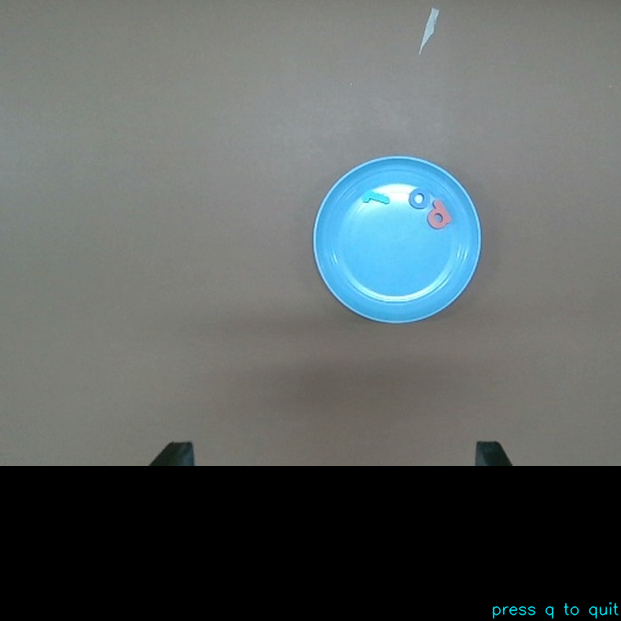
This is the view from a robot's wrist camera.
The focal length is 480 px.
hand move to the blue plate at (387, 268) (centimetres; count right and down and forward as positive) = 3.6, -3.0, 42.3
